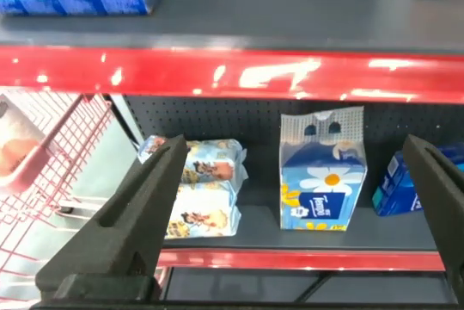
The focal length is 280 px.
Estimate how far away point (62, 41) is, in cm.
24.9
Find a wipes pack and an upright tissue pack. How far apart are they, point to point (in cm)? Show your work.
Wipes pack: at (204, 194), depth ≈ 51.4 cm
Upright tissue pack: at (323, 176), depth ≈ 44.7 cm
Gap in the image plane ≈ 20.8 cm
Depth gap = 51.4 - 44.7 = 6.7 cm
Straight-line distance = √(gap in the image plane² + depth gap²) = √(20.8² + 6.7²) = 21.9 cm
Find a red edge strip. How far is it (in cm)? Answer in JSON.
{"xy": [282, 69], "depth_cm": 23.3}
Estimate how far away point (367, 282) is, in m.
0.871
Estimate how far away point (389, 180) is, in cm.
53.9
